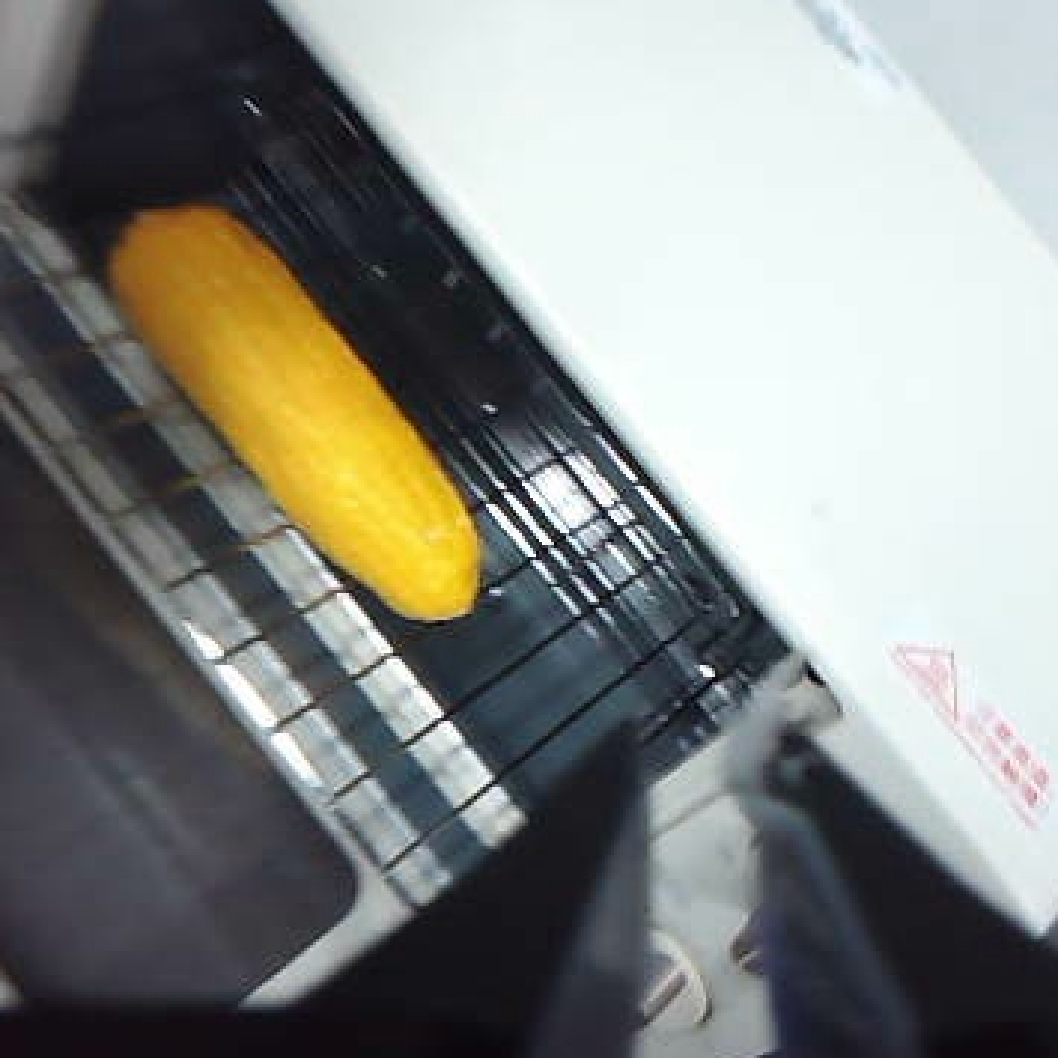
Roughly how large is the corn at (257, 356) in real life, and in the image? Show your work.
Real size ≈ 13.5 cm
Edge pixels: (144, 215), (462, 613)
Apparent size = √((462 - 144)² + (613 - 215)²) = 509 px
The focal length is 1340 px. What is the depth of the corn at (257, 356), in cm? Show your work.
Depth = focal length · real size / apparent size = 1340 · 13.5 / 509 = 35.5 cm
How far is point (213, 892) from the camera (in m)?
0.389
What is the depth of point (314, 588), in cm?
40.4
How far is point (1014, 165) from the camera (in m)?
0.716
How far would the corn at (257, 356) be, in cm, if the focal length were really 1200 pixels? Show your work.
Depth = focal length · real size / apparent size = 1200 · 13.5 / 509 = 31.8 cm
